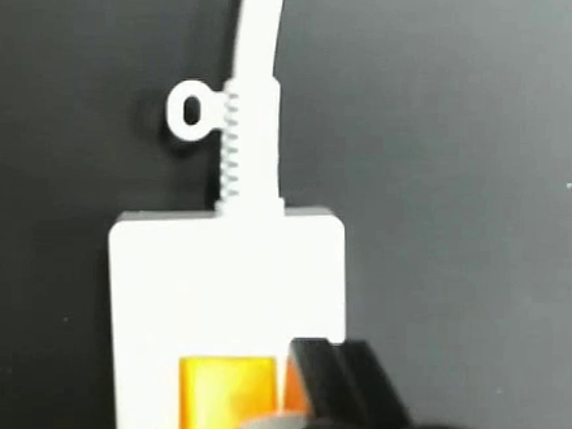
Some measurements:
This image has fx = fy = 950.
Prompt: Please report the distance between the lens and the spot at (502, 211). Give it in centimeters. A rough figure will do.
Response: 24 centimeters, roughly.

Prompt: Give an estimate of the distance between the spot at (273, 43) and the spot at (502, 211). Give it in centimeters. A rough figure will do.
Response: Estimated: 7 centimeters.

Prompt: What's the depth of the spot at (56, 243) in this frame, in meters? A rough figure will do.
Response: It's roughly 0.24 meters from the lens.

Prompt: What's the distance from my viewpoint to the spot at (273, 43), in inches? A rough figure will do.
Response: I'd say 9 inches.

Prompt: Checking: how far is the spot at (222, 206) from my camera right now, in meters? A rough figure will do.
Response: 0.21 meters.

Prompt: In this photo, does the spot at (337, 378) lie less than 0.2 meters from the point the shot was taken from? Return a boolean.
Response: true

